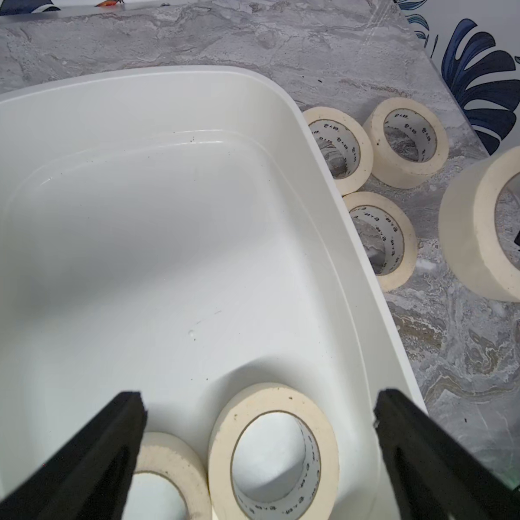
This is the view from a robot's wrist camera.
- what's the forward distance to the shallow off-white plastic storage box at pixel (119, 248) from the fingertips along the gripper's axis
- 21.4 cm
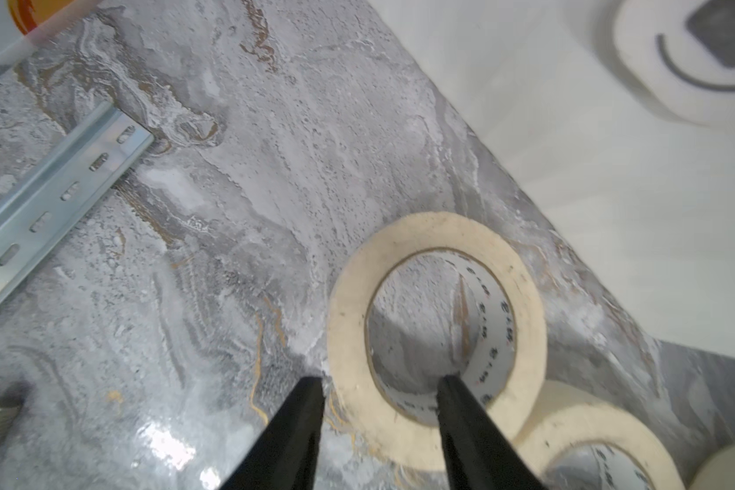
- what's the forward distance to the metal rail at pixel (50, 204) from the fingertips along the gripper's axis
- 8.0 cm
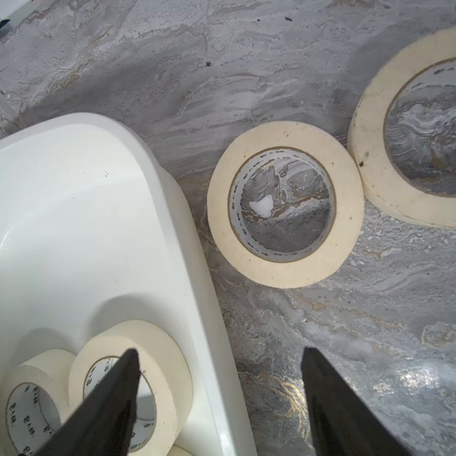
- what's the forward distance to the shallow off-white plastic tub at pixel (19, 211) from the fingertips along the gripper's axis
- 23.0 cm
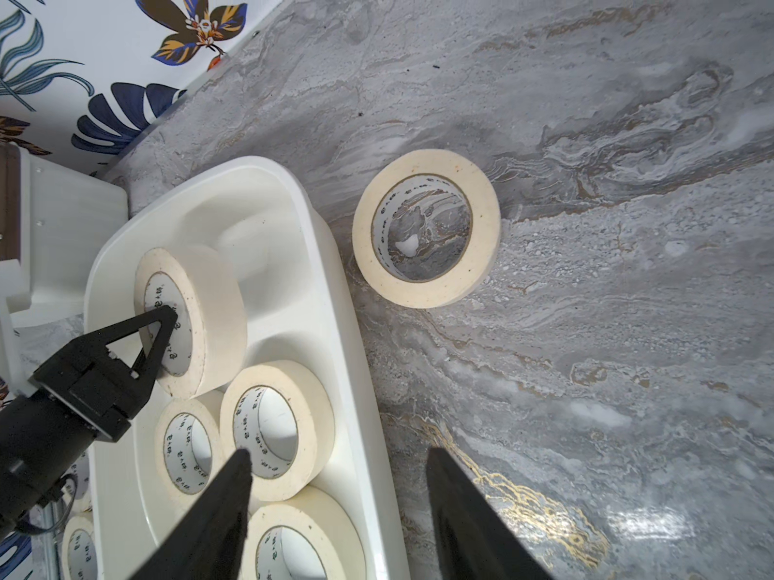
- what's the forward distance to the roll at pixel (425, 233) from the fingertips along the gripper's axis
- 21.7 cm
